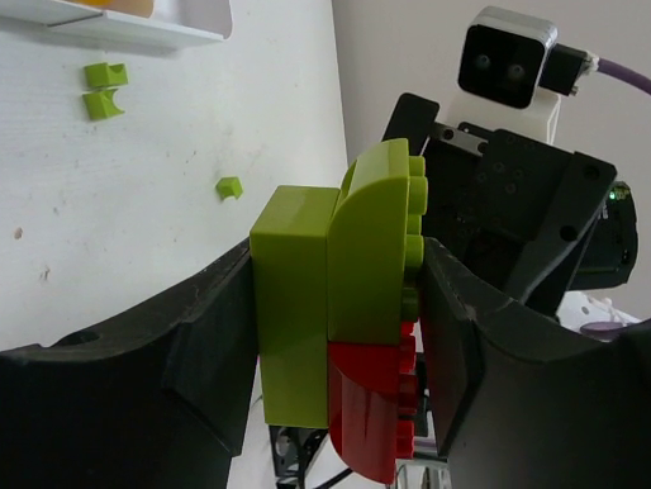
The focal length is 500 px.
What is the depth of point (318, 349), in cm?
13.2
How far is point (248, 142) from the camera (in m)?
0.482
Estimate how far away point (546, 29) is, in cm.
24.7
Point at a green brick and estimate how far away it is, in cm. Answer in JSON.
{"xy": [288, 234], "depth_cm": 12.0}
